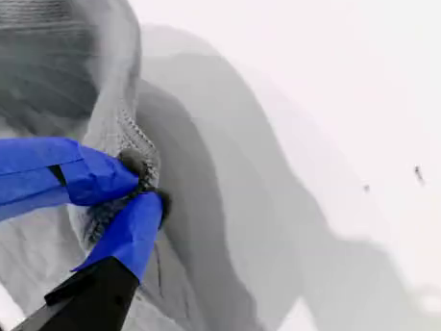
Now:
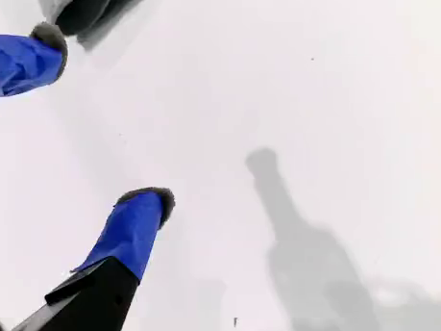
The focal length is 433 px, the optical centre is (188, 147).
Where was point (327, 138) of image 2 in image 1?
out of view
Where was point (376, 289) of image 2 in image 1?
out of view
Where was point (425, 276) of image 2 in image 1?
out of view
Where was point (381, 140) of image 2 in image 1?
out of view
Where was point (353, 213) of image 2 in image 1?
out of view
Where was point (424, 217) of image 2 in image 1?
out of view
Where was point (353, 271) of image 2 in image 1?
out of view
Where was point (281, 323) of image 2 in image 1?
out of view
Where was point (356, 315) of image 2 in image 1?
out of view
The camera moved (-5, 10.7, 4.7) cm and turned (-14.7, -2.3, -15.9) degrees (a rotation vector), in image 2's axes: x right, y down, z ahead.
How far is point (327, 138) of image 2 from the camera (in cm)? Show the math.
Same point in image 1: out of view, so can't triangulate
Estimated depth ≈ 22.1 cm
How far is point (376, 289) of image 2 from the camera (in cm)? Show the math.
Same point in image 1: out of view, so can't triangulate
Estimated depth ≈ 20.4 cm
